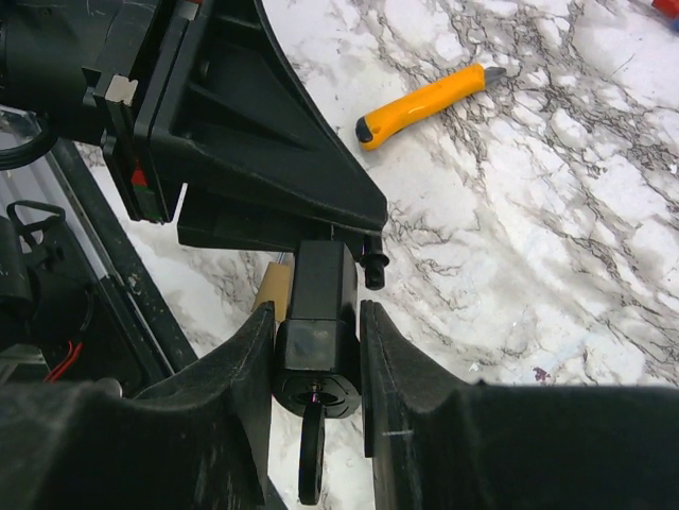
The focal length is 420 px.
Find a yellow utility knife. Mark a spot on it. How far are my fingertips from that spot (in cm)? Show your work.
Where the fingertips would meet: pixel (326, 312), depth ≈ 14.9 cm
Yellow utility knife: pixel (376, 126), depth ≈ 35.2 cm
Ahead = object depth - fingertip depth = 35.2 - 14.9 = 20.3 cm
Right of the fingertips ≈ 3.4 cm
Down from the fingertips ≈ -13.0 cm
Distance = √(ahead² + right² + down²) = √(20.3² + 3.4² + (-13.0)²) = 24.3 cm
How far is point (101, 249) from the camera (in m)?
0.397
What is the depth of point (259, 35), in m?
0.153
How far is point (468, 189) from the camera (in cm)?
34.9
